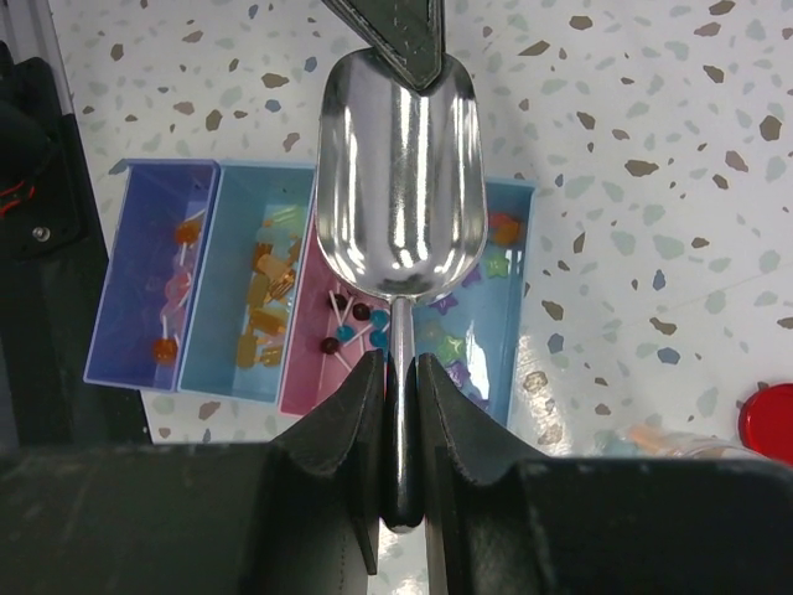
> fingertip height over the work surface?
I'd estimate 0.230 m.
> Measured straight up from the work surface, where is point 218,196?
It's 0.069 m up.
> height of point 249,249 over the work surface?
It's 0.018 m up.
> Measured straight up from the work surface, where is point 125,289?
Its height is 0.053 m.
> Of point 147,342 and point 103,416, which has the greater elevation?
Point 147,342 is higher.
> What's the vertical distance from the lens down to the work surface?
It's 0.378 m up.
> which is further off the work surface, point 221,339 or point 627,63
Point 221,339 is higher.
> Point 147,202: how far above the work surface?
It's 0.050 m up.
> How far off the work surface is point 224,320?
Its height is 0.034 m.
